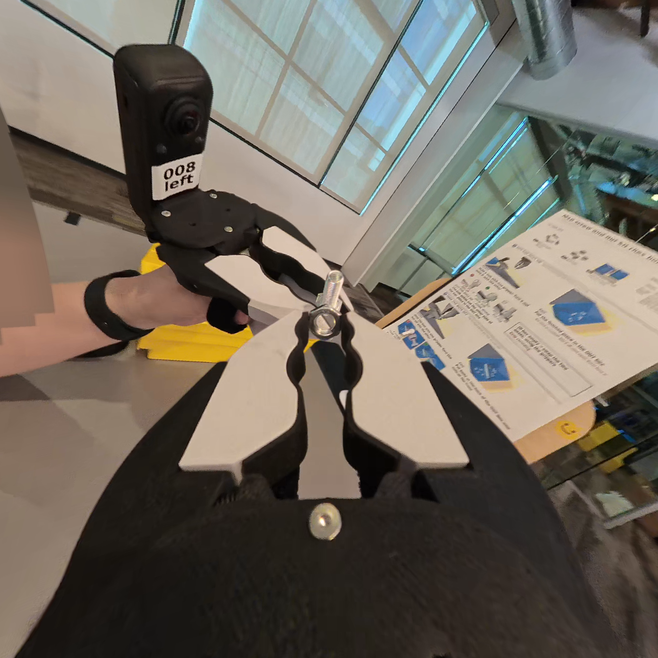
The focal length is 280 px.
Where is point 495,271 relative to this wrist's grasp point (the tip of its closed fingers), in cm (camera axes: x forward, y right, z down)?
(36.6, 31.0, -10.0)

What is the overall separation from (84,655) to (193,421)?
0.042 meters

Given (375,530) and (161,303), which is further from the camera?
(161,303)

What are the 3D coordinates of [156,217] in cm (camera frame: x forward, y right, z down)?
(18.6, -11.6, -7.5)

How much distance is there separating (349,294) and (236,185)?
5.513ft

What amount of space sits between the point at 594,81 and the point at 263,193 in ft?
9.637

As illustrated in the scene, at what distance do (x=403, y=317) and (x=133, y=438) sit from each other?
1.599 ft

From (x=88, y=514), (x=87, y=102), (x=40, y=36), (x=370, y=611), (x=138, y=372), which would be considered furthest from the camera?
(x=87, y=102)

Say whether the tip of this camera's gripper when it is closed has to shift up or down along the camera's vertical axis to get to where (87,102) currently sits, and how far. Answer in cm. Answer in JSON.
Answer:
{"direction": "up", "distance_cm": 156.8}

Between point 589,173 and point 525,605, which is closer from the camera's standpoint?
point 525,605

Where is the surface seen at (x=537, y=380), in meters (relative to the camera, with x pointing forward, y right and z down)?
(0.410, 0.310, 0.077)

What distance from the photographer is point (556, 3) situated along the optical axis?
2.039 metres

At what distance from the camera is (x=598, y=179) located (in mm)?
3394

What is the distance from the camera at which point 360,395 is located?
0.082m

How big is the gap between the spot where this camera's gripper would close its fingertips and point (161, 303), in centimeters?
16.0

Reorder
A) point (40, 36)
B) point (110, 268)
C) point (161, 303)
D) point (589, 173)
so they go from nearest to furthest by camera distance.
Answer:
point (161, 303) < point (110, 268) < point (40, 36) < point (589, 173)

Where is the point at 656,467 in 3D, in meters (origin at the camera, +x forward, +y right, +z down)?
(4.155, 4.923, 2.091)

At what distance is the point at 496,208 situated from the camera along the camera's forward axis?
4.570 meters

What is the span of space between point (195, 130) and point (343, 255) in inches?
147.94

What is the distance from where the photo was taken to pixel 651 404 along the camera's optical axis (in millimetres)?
4242

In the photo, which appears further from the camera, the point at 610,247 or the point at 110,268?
the point at 110,268

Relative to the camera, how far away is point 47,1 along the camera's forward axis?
5.325ft

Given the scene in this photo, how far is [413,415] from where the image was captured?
0.076 metres

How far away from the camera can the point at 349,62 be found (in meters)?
2.435

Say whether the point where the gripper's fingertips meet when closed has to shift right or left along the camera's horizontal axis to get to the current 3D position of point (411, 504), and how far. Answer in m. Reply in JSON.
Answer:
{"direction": "right", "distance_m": 0.018}

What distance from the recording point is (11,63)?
5.511 feet

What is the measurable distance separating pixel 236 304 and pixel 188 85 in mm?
114
